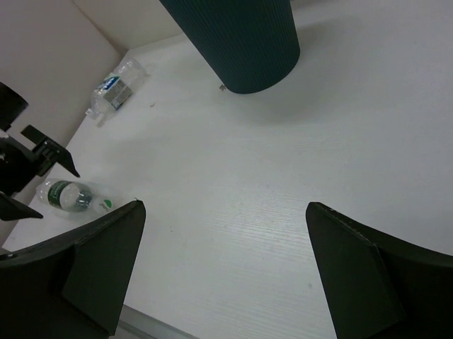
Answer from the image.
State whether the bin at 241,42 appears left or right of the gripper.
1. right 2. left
1

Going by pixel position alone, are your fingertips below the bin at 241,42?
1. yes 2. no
1

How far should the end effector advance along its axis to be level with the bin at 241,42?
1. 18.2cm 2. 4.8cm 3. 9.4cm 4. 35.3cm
4

